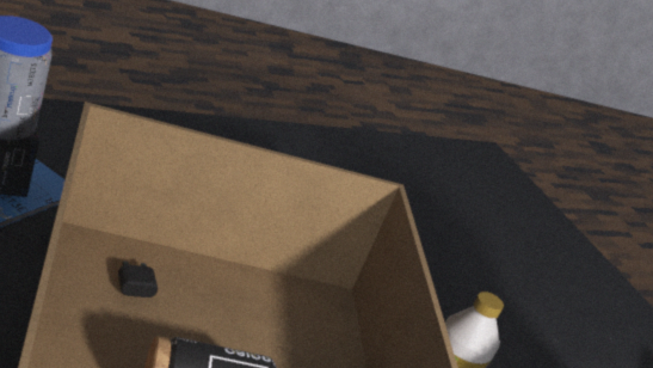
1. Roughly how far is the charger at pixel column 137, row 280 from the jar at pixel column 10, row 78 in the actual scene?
Approx. 10.6 in.
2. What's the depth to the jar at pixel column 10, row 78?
Approx. 43.0 in.
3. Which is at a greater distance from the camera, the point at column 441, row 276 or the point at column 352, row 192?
The point at column 441, row 276.
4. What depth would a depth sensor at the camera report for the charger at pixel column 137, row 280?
Approx. 44.0 in.
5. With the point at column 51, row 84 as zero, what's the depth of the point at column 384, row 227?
Approx. -60.0 in.
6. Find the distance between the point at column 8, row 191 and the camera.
Approx. 46.9 in.
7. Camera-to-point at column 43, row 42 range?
Approx. 43.3 in.
